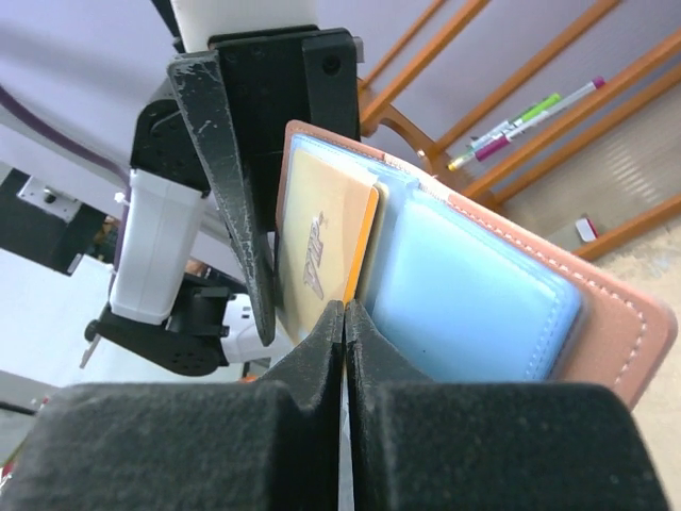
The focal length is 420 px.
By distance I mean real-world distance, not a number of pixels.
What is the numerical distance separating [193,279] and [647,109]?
57.7 centimetres

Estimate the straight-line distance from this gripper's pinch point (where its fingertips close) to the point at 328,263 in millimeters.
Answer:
16

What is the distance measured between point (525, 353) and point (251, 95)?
5.76 inches

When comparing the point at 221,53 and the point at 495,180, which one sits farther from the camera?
the point at 495,180

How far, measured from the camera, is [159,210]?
32.2 centimetres

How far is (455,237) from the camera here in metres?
0.11

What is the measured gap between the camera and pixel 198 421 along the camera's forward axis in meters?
0.03

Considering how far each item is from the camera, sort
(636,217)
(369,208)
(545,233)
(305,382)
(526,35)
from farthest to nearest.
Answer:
(545,233) → (526,35) → (636,217) → (369,208) → (305,382)

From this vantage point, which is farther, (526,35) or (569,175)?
(569,175)

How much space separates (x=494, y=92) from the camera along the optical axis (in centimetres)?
51.3

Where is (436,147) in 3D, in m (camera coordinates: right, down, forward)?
(0.120, -0.152, 0.560)

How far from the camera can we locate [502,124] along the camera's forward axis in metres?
0.46

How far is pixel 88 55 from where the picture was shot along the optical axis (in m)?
0.54

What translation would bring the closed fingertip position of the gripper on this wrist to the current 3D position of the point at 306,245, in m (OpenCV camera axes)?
(-0.015, -0.022, 0.015)

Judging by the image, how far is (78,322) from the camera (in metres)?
2.40

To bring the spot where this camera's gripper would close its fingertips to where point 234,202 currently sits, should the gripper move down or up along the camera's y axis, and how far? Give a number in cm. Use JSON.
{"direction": "up", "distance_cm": 4.2}

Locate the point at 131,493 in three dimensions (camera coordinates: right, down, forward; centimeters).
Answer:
(-1.5, 1.7, 2.9)

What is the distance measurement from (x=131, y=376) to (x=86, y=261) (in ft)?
2.54

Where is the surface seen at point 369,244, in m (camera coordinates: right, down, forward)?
(0.007, -0.006, 0.140)

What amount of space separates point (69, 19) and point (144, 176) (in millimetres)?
368

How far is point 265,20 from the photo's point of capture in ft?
0.57

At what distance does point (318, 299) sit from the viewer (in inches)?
6.41

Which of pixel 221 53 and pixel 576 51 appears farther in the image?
pixel 576 51

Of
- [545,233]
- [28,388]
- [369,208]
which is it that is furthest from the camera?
[28,388]

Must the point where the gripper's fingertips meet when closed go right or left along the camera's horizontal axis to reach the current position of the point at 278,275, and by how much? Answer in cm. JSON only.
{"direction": "left", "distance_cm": 3.1}

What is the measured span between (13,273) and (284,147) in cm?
281.0

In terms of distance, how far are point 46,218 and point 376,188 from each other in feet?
3.77
